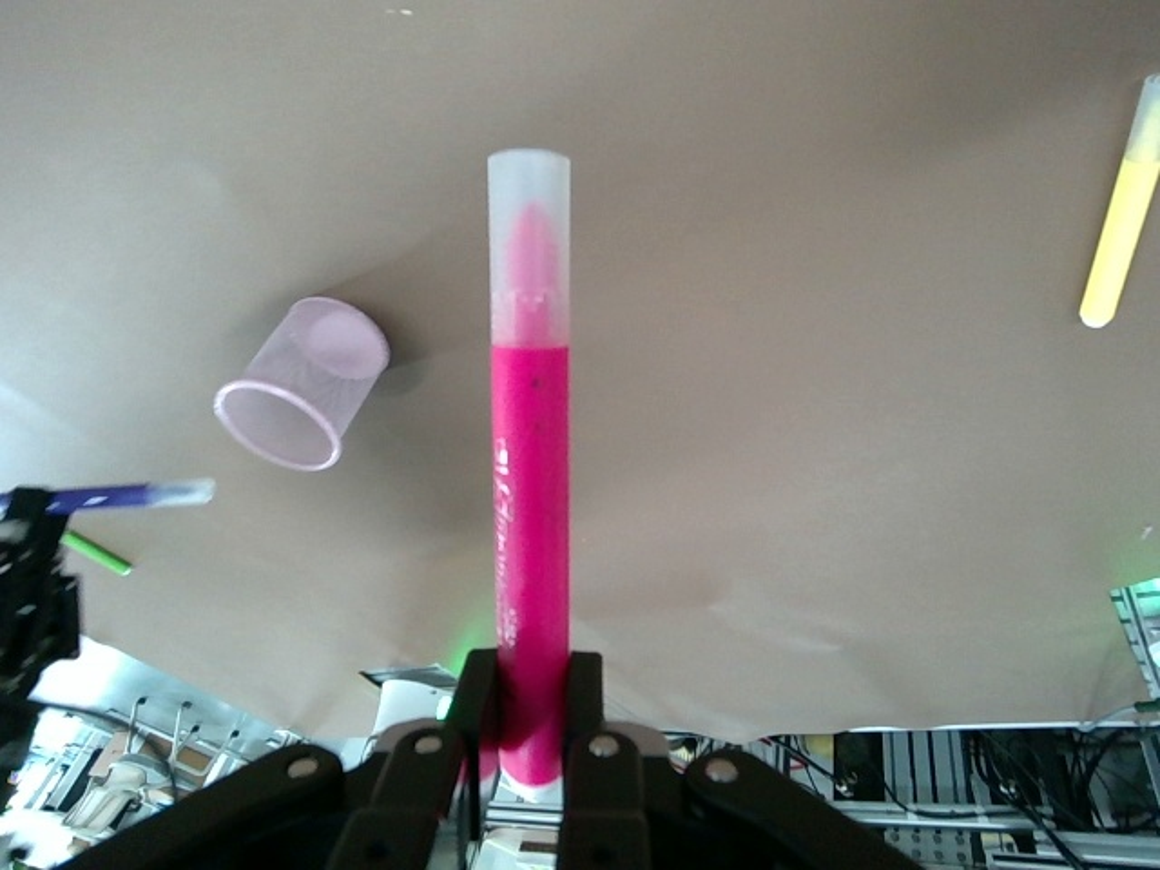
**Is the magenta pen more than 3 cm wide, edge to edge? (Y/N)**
N

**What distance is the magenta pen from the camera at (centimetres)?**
12.9

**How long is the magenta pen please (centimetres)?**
13.0

